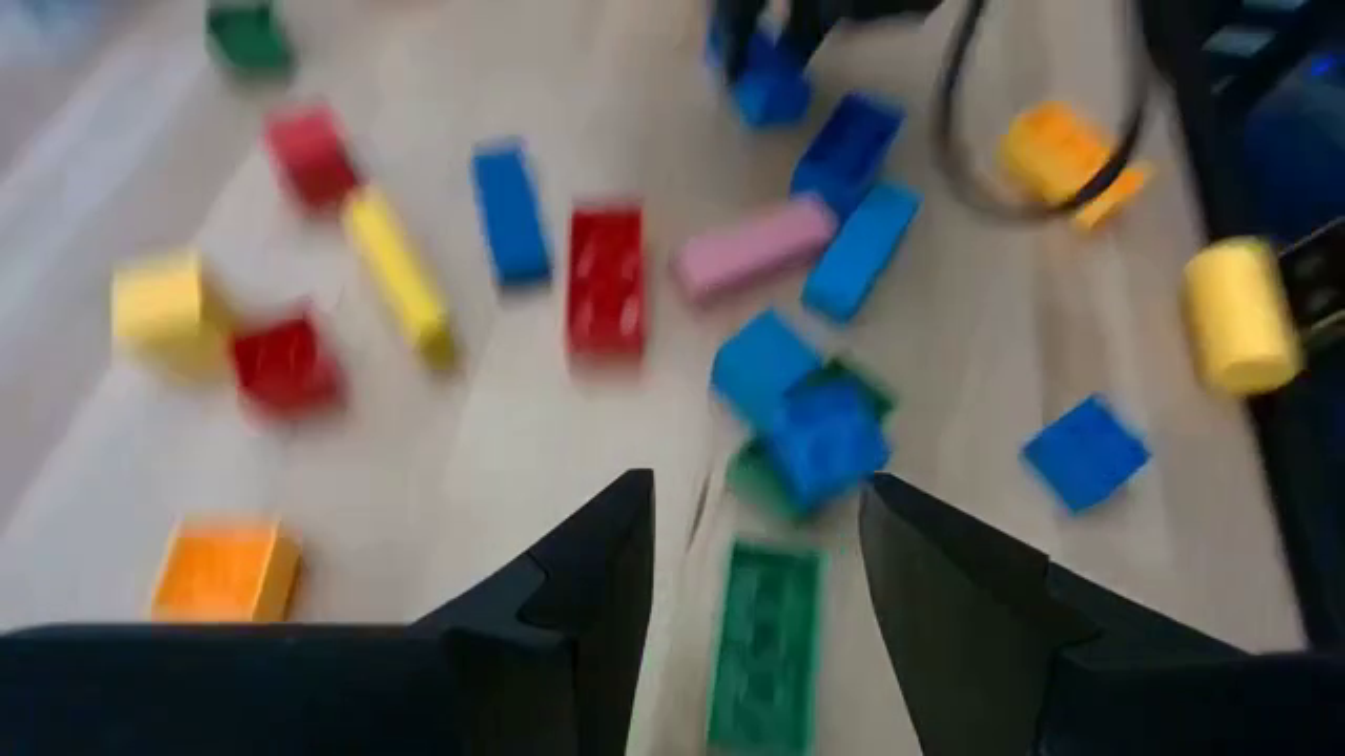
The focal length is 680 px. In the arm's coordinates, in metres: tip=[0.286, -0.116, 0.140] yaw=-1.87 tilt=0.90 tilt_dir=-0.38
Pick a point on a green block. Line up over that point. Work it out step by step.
Green block: pixel (772, 595)
Going straight down, the gripper lands at: (670, 657)
Gap right in the image ~ 0.032 m
Gap up in the image ~ 0.016 m
Image right, in the arm's axes = (cos(yaw), sin(yaw)) = (cos(-1.87), sin(-1.87)) = (-0.295, -0.956)
Image up, in the arm's axes = (-sin(yaw), cos(yaw)) = (0.956, -0.295)
Move = gap right * image right + gap up * image up = 0.032 * (-0.295, -0.956) + 0.016 * (0.956, -0.295) = (0.006, -0.035) m
New position = tip + move = (0.286, -0.116) + (0.006, -0.035) = (0.292, -0.151) m
Length of the move = sqrt(0.006**2 + (-0.035)**2) = 0.036 m
Lined up already (within 0.02 m)? 0.036 >= 0.02, so no
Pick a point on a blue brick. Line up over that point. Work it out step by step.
Blue brick: pixel (507, 198)
Going straight down, the gripper lands at: (670, 657)
Gap right in the image ~ -0.075 m
Gap up in the image ~ 0.187 m
Image right, in the arm's axes = (cos(yaw), sin(yaw)) = (cos(-1.87), sin(-1.87)) = (-0.295, -0.956)
Image up, in the arm's axes = (-sin(yaw), cos(yaw)) = (0.956, -0.295)
Move = gap right * image right + gap up * image up = -0.075 * (-0.295, -0.956) + 0.187 * (0.956, -0.295) = (0.201, 0.017) m
New position = tip + move = (0.286, -0.116) + (0.201, 0.017) = (0.487, -0.099) m
Length of the move = sqrt(0.201**2 + 0.017**2) = 0.202 m
Lined up already (within 0.02 m)? 0.202 >= 0.02, so no
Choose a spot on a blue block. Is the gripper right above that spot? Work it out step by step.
Blue block: pixel (1085, 454)
Going straight down, the gripper lands at: (670, 657)
Gap right in the image ~ 0.156 m
Gap up in the image ~ 0.069 m
Image right, in the arm's axes = (cos(yaw), sin(yaw)) = (cos(-1.87), sin(-1.87)) = (-0.295, -0.956)
Image up, in the arm's axes = (-sin(yaw), cos(yaw)) = (0.956, -0.295)
Move = gap right * image right + gap up * image up = 0.156 * (-0.295, -0.956) + 0.069 * (0.956, -0.295) = (0.020, -0.169) m
New position = tip + move = (0.286, -0.116) + (0.020, -0.169) = (0.306, -0.285) m
Length of the move = sqrt(0.020**2 + (-0.169)**2) = 0.170 m
Lined up (within 0.02 m)? 0.170 >= 0.02, so no
